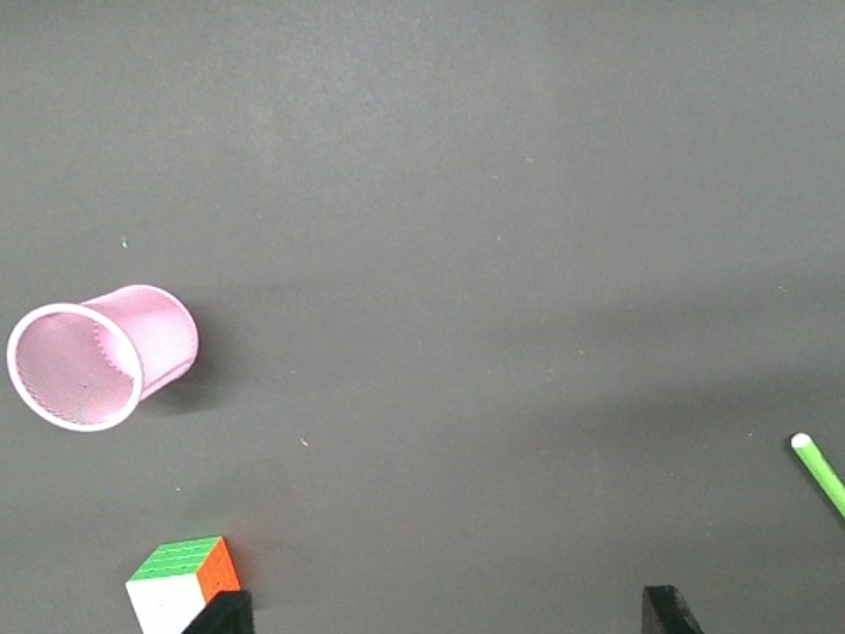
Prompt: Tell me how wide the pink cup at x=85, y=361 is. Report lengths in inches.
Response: 3.3 in

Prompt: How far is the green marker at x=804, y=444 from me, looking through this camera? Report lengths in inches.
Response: 21.5 in

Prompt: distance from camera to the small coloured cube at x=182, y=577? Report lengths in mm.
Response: 540 mm

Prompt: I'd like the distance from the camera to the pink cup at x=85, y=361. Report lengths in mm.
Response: 506 mm

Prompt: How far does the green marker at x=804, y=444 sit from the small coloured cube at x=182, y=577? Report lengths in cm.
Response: 51.8 cm

